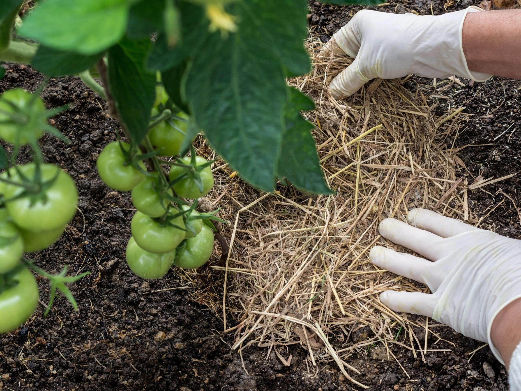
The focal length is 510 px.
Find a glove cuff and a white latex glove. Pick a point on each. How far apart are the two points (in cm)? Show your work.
Glove cuff: pixel (469, 72), depth ≈ 71.1 cm
White latex glove: pixel (400, 48), depth ≈ 70.6 cm
Gap in the image plane ≈ 10.2 cm
Depth gap = 71.1 − 70.6 = 0.5 cm
Straight-line distance = √(gap in the image plane² + depth gap²) = √(10.2² + 0.5²) = 10.2 cm
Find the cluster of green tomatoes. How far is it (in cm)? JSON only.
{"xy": [162, 195], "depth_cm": 41.3}
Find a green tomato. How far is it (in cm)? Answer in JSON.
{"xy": [44, 202], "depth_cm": 33.7}
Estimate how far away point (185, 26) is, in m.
0.296
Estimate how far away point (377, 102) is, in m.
0.753
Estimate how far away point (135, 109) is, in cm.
35.3
